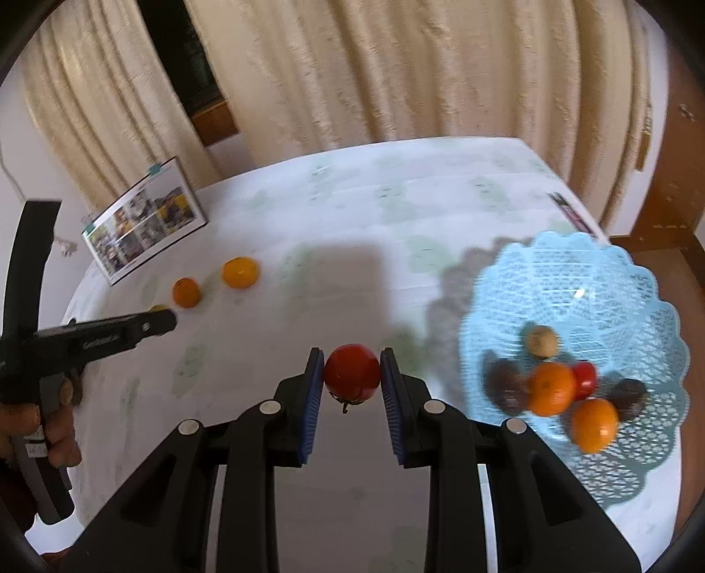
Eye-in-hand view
[request] After mirroring the image horizontally, which of the two has the larger x coordinate, the red tomato at <353, 373> or the tan fruit at <542, 340>?
[reply] The red tomato
[request] Suppose the image is cut down the middle and the two halves trade places. Would the part of the light blue lattice basket at <573, 273> then sit in the right-hand half?
[reply] No
[request] Going left to right through the image, is the tan fruit at <542, 340> the first of the red tomato at <353, 373> and the tan fruit at <542, 340> you would count?
[reply] No
[request] Sweeping sideways from the photo's centre, which direction gets you to the edge without ever passing the light blue lattice basket at <573, 273>, left or right?
[reply] Left
